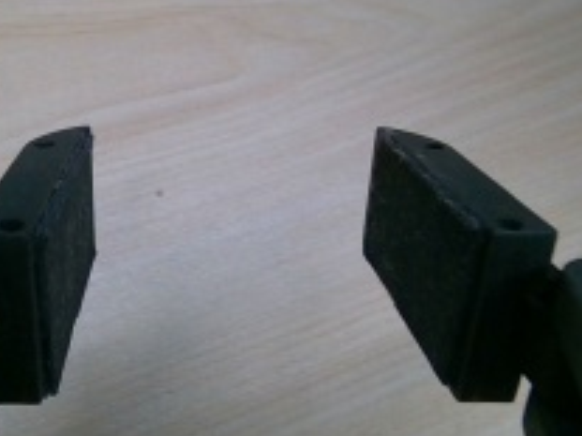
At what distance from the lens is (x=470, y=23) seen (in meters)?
0.206

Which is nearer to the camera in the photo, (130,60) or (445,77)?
(130,60)

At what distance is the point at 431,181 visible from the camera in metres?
0.092

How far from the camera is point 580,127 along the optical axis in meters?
0.192

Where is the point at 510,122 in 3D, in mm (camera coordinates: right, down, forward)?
(62, -28, 186)

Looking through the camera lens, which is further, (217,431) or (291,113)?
(291,113)

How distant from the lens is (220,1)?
7.24 inches

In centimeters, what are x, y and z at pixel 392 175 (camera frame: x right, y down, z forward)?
(1.6, -0.7, 10.4)

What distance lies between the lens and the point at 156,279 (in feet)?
0.437

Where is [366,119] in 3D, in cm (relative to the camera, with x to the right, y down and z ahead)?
(2.0, -2.7, 17.3)

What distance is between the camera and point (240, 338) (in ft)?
0.433

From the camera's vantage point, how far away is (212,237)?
0.142 metres

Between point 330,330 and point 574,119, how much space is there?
0.351 ft

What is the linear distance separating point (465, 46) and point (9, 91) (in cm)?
13.8

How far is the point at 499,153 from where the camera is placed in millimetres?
179

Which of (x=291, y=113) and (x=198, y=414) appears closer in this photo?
(x=198, y=414)

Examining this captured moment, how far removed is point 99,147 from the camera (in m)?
0.147

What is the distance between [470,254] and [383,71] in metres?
0.113

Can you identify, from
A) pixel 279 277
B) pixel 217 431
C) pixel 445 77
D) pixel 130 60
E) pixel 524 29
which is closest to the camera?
pixel 217 431

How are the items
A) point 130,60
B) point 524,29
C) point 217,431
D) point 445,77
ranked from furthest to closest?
point 524,29
point 445,77
point 130,60
point 217,431

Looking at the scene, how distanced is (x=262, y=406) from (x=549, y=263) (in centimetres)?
6.6

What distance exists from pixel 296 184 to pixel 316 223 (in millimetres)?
12

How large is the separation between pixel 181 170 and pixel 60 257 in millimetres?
71
